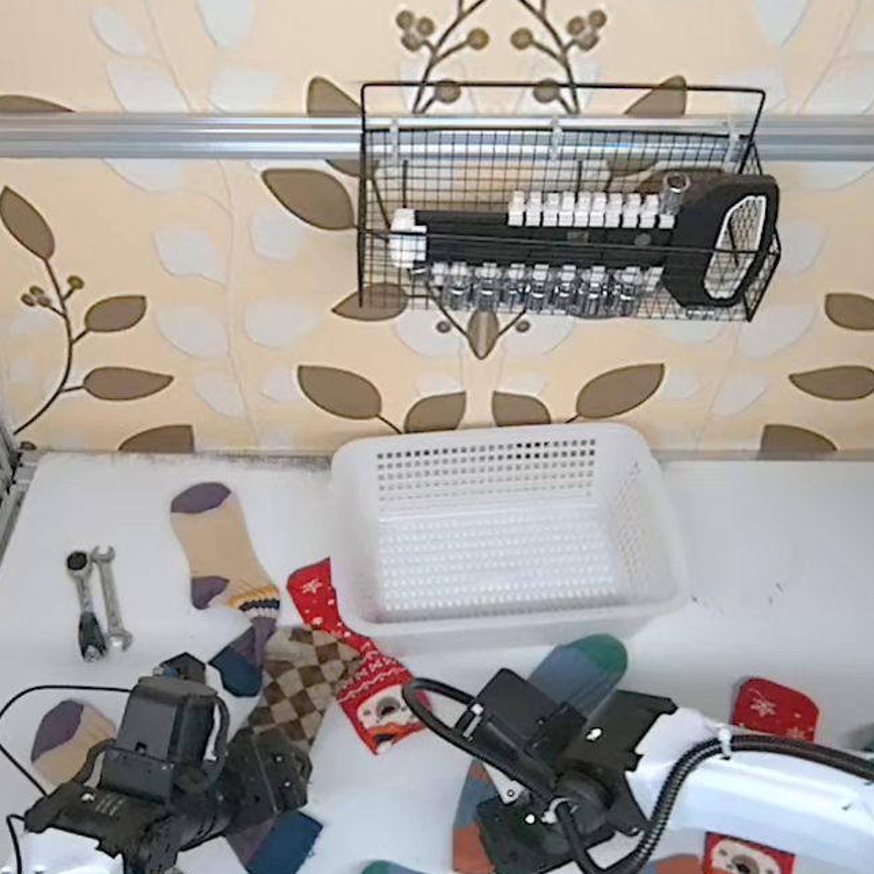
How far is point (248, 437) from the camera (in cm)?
124.2
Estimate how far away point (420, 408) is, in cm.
121.2
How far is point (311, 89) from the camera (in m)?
0.919
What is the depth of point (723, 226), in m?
0.843
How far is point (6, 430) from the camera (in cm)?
123.5
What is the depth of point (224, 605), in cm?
107.1
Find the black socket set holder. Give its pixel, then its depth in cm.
(712, 238), 85.3 cm
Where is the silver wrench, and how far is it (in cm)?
(102, 557), 113.0 cm
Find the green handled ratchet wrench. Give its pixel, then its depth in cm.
(93, 639), 104.9 cm
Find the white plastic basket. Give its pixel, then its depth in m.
(443, 540), 1.152 m
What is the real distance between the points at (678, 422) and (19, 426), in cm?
81.5
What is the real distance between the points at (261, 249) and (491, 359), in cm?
28.9
